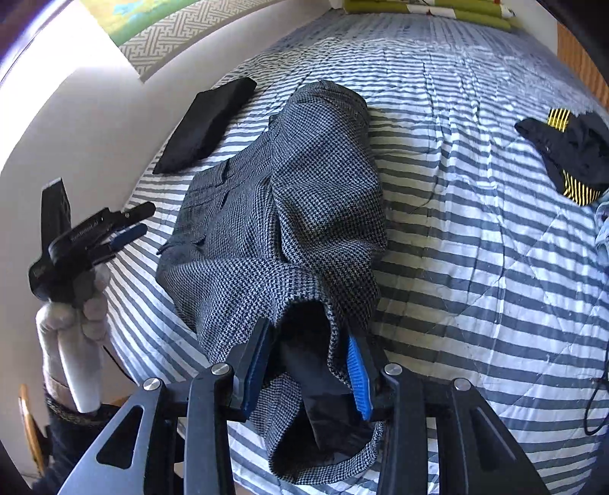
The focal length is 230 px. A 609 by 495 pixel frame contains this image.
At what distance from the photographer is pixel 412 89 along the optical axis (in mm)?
309

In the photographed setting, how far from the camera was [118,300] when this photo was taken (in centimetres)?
33.9

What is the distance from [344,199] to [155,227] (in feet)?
1.216

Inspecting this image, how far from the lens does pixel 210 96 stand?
1.423 feet

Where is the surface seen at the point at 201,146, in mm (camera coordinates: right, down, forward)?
(-196, -221, 375)

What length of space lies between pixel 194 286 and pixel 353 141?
0.183m

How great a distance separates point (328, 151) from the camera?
18.7cm

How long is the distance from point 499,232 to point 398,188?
127mm

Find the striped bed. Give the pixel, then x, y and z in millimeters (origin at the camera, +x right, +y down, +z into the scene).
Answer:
(476,267), at (169, 4, 184)

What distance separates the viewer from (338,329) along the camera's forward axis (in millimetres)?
109

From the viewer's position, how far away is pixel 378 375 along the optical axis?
7.5 centimetres

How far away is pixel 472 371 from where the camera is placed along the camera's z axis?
0.151 metres

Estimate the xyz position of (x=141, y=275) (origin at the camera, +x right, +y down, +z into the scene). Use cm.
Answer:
(-28.5, 2.1, 33.7)

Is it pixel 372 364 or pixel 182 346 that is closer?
pixel 372 364

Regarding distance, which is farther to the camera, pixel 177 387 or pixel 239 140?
pixel 239 140

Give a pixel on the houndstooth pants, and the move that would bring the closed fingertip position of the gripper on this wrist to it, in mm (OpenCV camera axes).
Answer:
(289, 213), offset (-12, -72, 39)

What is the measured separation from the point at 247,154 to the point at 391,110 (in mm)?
237

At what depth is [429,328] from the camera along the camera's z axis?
7.09 inches

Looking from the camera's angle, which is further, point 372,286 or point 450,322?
point 450,322
